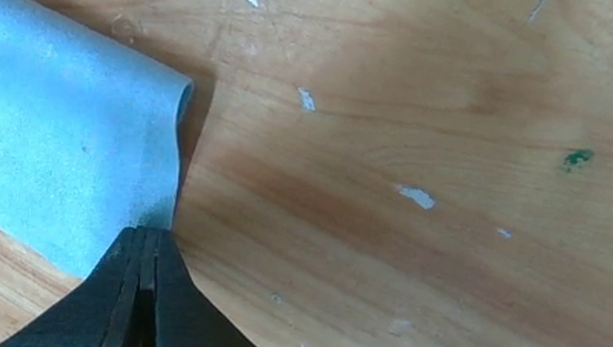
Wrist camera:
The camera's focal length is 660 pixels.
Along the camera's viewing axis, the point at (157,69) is 0.124 m out.
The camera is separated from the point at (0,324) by 0.182 m.
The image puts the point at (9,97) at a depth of 0.139 m.
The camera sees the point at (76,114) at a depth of 0.134 m.
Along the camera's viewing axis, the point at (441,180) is 0.122 m out.
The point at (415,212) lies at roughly 0.126 m from the camera.
